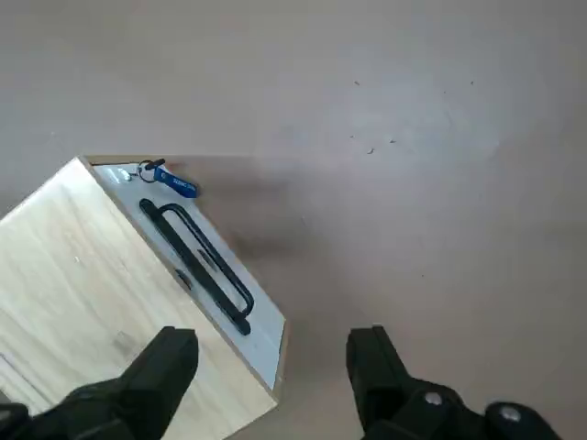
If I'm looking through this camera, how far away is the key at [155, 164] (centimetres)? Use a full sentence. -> From the lens, the key at [155, 164] is about 46.4 cm away.
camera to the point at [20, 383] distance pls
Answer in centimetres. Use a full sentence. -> The point at [20, 383] sits 41.0 cm from the camera.
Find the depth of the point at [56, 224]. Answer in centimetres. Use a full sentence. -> The camera is separated from the point at [56, 224] by 37.3 cm.
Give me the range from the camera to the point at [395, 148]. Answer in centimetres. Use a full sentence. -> The point at [395, 148] lies at roughly 54.1 cm from the camera.
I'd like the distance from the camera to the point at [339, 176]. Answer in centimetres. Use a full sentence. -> Looking through the camera, the point at [339, 176] is about 55.4 cm away.
